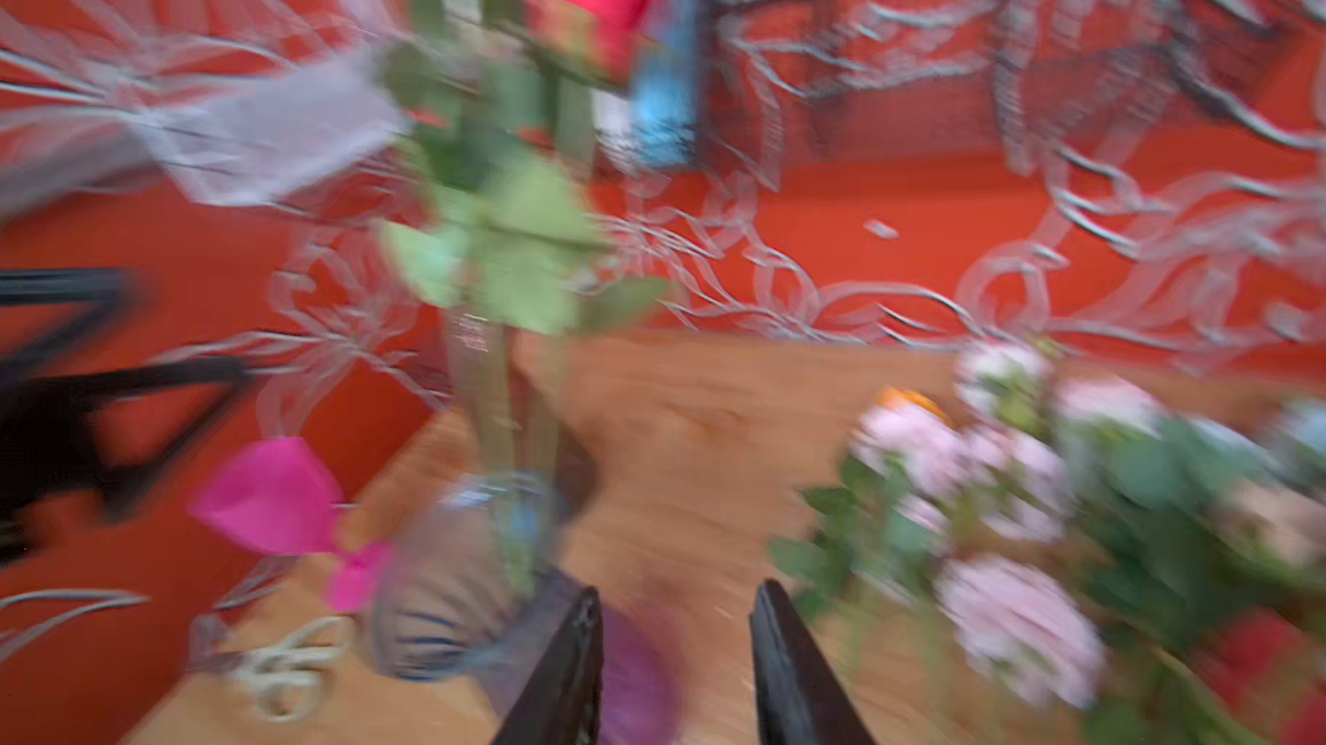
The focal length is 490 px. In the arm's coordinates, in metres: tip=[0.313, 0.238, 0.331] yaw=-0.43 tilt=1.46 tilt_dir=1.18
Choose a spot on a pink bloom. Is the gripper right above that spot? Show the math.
Pink bloom: at (1024, 634)
Spot straight below the gripper: below the image
Gap right in the image ≈ 0.135 m
Gap up in the image ≈ 0.092 m
Image right, in the arm's axes = (cos(yaw), sin(yaw)) = (cos(-0.43), sin(-0.43)) = (0.909, -0.417)
Image up, in the arm's axes = (-sin(yaw), cos(yaw)) = (0.417, 0.909)
Move = gap right * image right + gap up * image up = 0.135 * (0.909, -0.417) + 0.092 * (0.417, 0.909) = (0.161, 0.027) m
Goal = tip + move = (0.313, 0.238) + (0.161, 0.027) = (0.474, 0.265) m
Distance to move = sqrt(0.161^2 + 0.027^2) = 0.163 m
Lined up (within 0.02 m)? 0.163 >= 0.02, so no
